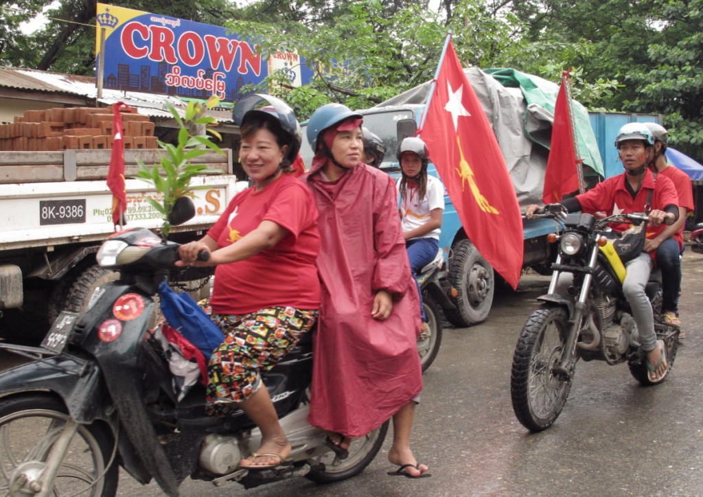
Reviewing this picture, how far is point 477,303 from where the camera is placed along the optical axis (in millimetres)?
7824

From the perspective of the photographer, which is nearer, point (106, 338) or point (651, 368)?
point (106, 338)

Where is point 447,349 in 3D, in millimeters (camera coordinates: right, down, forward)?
(840, 882, 6711)

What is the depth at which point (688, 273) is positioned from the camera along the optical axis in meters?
11.3

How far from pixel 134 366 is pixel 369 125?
540 cm

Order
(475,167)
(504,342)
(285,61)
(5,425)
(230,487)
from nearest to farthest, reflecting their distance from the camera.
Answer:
(5,425) → (230,487) → (475,167) → (504,342) → (285,61)

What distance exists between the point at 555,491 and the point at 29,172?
4575mm

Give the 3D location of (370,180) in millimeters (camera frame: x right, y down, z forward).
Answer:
(85, -307, 3441)

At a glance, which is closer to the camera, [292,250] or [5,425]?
[5,425]

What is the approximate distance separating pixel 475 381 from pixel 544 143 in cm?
416

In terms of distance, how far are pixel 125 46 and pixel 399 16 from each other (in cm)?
543

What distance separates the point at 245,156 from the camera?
3131mm

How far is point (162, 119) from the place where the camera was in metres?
13.9

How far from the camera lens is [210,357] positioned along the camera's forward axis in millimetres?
2945

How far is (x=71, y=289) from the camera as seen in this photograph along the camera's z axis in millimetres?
6270

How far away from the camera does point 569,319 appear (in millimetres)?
4520

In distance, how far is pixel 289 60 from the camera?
1591 centimetres

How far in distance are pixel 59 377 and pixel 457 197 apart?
3.44 meters

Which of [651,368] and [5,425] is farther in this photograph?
[651,368]

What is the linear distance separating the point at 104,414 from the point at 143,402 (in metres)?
0.14

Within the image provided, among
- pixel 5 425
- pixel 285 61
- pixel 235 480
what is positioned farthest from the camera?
pixel 285 61

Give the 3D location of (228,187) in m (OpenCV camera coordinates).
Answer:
(-1.25, -0.62, 7.75)

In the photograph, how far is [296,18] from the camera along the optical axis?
24.4 metres
